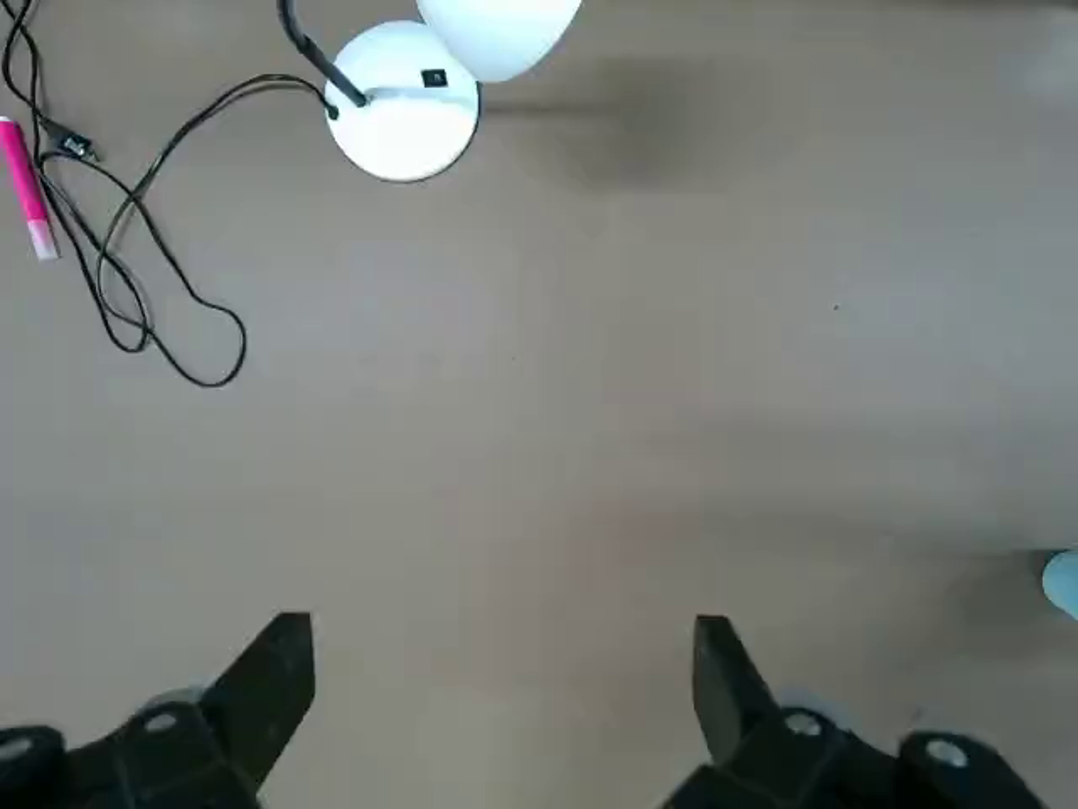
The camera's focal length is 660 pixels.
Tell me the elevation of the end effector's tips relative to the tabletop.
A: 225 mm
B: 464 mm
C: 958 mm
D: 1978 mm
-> B
